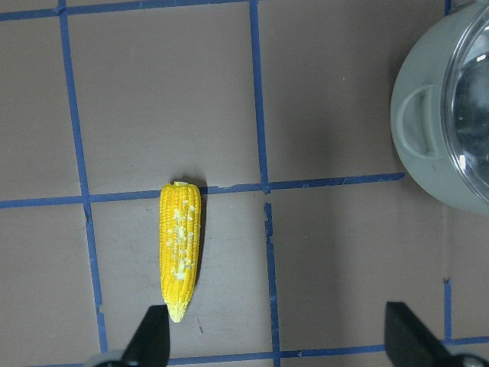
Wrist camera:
In which lateral direction, left or right, does the lid located at (466, 99) sit relative to the gripper? right
if the hand moves 0.4 metres straight ahead, does it still fall short of the lid located at (466, 99)
(Y/N) N
